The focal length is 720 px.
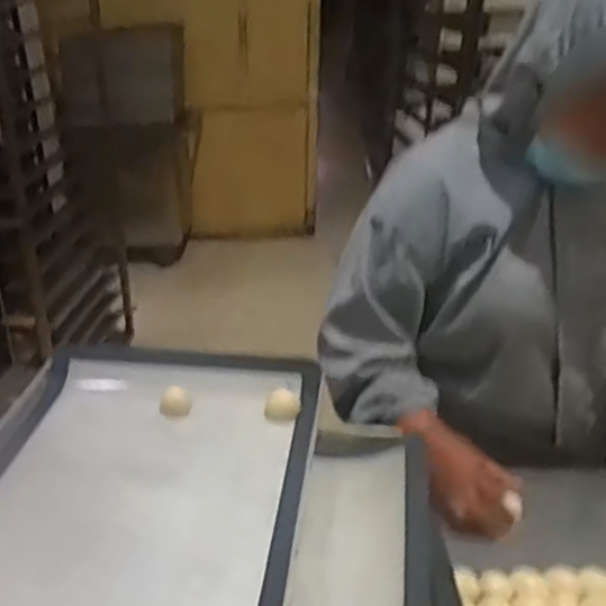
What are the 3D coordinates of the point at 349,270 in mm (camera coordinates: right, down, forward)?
(60, -40, 1105)

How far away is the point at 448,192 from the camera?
1024 millimetres

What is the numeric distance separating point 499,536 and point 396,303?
0.348m

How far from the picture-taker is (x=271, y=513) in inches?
29.11

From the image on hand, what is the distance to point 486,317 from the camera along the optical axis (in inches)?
41.97

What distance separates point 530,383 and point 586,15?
462 millimetres

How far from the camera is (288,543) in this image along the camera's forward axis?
66.4 centimetres

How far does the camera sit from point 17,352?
2.348 meters

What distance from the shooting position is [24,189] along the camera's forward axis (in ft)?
6.584

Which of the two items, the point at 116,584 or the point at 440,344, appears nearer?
the point at 116,584

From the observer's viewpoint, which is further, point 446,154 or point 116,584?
point 446,154

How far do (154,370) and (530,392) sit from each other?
0.533m

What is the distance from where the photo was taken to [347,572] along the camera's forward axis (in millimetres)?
704

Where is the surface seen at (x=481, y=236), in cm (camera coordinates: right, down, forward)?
(22.5, -7.8, 102.7)

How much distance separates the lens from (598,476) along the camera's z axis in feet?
3.646

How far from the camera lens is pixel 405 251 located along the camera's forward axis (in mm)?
1057

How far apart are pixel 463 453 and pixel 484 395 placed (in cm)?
13.8

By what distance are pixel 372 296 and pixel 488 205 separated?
19.0 cm

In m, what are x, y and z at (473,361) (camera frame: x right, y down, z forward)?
(0.237, 0.093, 1.097)

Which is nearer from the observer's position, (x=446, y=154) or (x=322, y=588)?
(x=322, y=588)

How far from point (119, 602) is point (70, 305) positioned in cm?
227.7
